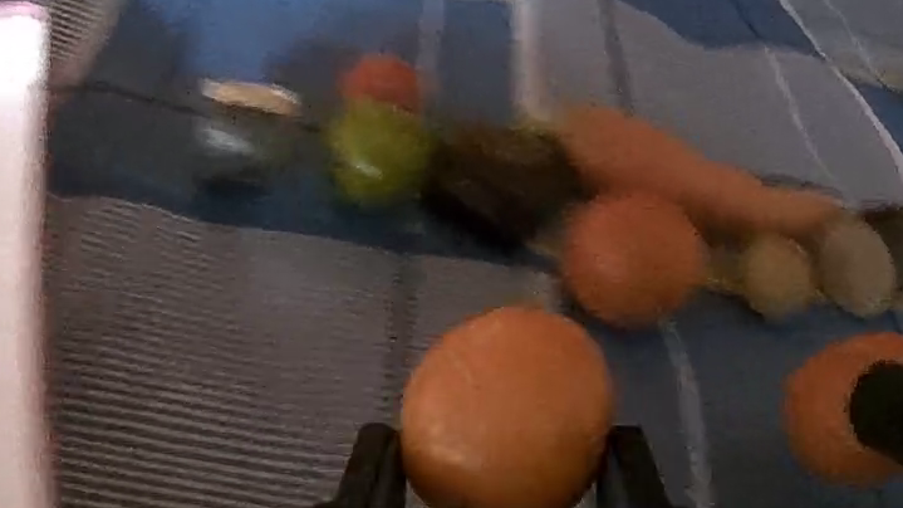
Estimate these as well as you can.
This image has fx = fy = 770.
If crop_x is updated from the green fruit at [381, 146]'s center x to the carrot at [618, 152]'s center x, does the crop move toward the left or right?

right

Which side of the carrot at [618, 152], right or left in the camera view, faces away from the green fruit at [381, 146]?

right

